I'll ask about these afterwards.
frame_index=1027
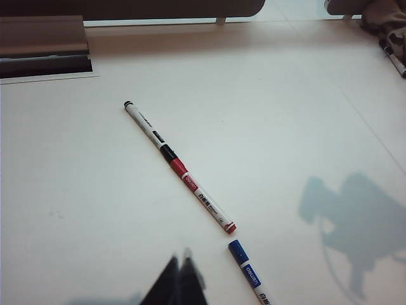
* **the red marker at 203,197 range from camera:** 43.3 centimeters
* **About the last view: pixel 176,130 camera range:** 51.3 centimeters
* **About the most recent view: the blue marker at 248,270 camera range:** 38.3 centimeters
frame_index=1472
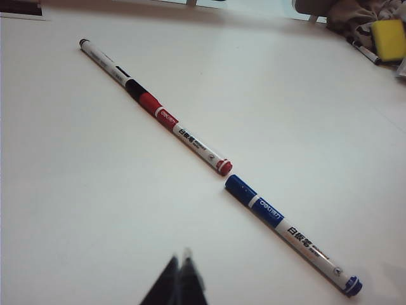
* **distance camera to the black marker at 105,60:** 38.7 centimeters
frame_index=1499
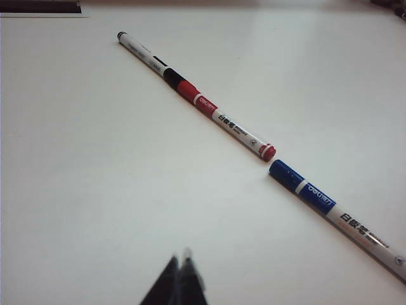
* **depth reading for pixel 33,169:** 24.4 centimeters
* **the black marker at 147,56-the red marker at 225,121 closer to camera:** the red marker
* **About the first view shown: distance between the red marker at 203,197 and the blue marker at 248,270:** 11.9 centimeters
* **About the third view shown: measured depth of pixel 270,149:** 28.6 centimeters
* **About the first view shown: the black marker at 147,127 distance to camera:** 49.0 centimeters
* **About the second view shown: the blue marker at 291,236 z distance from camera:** 25.6 centimeters
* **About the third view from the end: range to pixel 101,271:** 36.3 centimeters
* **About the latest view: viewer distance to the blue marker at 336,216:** 24.2 centimeters
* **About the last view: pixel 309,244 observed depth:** 23.0 centimeters
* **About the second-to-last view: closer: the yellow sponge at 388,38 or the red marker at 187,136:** the red marker
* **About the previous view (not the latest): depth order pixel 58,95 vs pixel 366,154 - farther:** pixel 366,154
